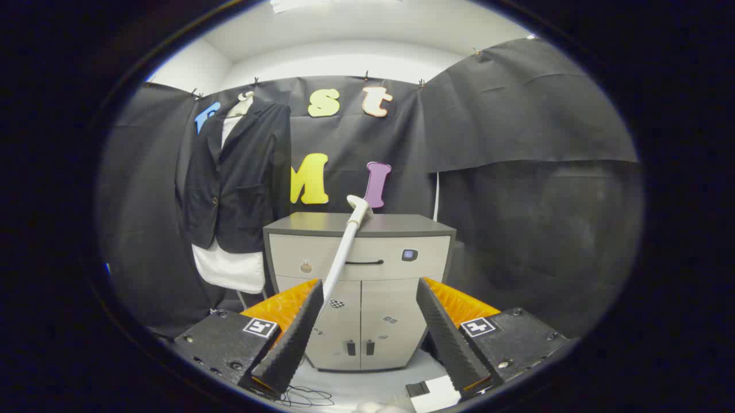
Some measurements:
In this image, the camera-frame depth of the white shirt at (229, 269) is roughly 0.526 meters.
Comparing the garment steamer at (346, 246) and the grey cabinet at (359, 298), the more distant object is the grey cabinet.
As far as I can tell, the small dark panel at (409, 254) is 0.513 meters from the camera.
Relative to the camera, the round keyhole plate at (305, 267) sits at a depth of 0.485 meters.
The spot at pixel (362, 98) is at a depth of 0.943 meters.
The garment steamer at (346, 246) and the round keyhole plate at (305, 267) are 0.158 meters apart.
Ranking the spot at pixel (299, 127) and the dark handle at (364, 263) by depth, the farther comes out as the spot at pixel (299, 127).
